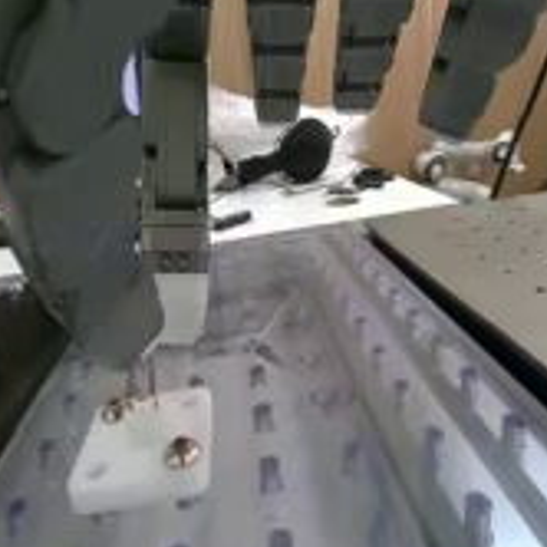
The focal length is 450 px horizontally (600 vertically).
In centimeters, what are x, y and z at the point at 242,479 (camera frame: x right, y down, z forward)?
(-0.9, 4.5, 13.1)

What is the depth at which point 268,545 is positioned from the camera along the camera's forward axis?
0.11m

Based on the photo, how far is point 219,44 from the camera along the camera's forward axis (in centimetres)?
249.0

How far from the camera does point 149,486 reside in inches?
4.86

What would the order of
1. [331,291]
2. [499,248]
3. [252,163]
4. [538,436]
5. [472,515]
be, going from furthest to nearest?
[252,163] → [499,248] → [331,291] → [538,436] → [472,515]

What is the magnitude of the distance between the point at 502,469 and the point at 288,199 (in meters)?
0.71

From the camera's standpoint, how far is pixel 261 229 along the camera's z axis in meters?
0.67

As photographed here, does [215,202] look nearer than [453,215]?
No

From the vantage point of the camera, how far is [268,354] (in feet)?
0.63

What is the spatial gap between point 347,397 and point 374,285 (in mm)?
92

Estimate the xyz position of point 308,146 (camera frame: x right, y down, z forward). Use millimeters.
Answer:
(70, -195, 925)

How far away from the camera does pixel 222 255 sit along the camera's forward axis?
1.071ft

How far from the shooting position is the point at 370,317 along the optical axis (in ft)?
0.70

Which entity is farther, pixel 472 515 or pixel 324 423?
pixel 324 423

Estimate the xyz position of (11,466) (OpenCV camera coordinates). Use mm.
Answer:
(-86, 48, 144)

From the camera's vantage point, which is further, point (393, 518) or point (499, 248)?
point (499, 248)

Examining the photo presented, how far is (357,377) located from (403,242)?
0.16 meters

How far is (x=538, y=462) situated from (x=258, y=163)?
0.87m

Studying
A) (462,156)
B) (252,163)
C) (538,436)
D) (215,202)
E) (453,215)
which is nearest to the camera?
(538,436)

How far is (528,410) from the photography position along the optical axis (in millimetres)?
144

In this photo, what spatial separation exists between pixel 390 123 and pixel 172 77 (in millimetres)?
2556

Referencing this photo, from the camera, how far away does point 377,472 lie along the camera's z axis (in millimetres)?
129

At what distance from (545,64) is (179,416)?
360mm
